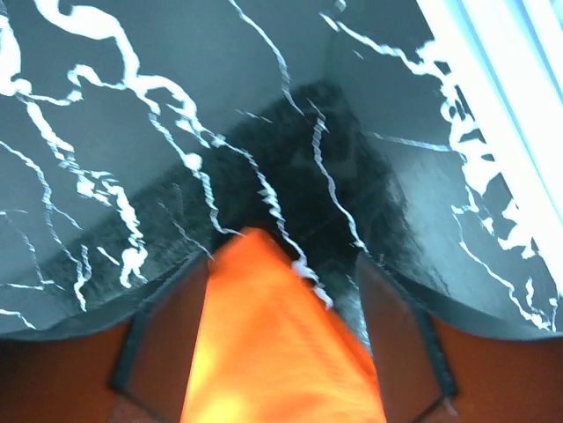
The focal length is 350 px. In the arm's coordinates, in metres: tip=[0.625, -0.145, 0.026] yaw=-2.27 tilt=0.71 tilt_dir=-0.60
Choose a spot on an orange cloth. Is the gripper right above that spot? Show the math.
Orange cloth: at (278, 359)
Going straight down, the gripper lands at: (282, 254)
Offset right in the picture ≈ -0.002 m
Offset up in the picture ≈ -0.050 m
Picture right, in the arm's axes = (cos(yaw), sin(yaw)) = (cos(-2.27), sin(-2.27)) = (-0.644, -0.765)
Picture up, in the arm's axes = (-sin(yaw), cos(yaw)) = (0.765, -0.644)
Move = offset right × picture right + offset up × picture up = -0.002 × (-0.644, -0.765) + (-0.050) × (0.765, -0.644) = (-0.037, 0.034) m
Goal = tip + move = (0.625, -0.145) + (-0.037, 0.034) = (0.588, -0.111) m
Length of the move = √((-0.037)² + 0.034²) = 0.050 m
Lined up (within 0.02 m)? 0.050 ≥ 0.02, so no
